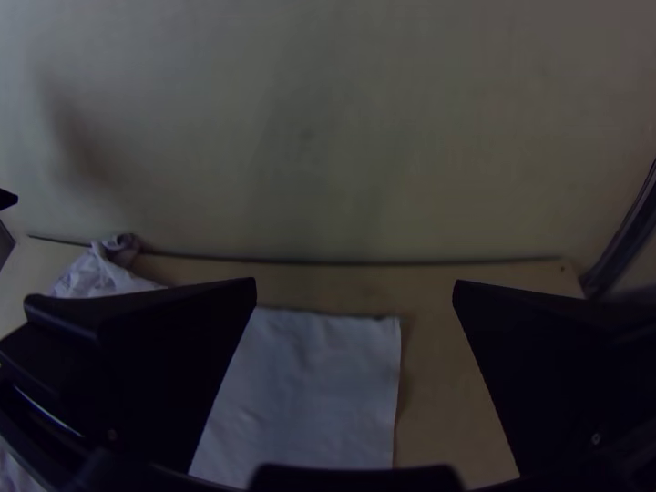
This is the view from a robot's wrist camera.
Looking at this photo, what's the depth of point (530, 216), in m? around 0.350 m
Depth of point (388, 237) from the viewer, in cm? around 40.0 cm
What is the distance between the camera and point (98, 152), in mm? around 348 mm
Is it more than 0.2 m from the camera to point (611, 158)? yep
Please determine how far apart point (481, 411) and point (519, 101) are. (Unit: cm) around 32.9 cm
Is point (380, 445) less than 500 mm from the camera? yep
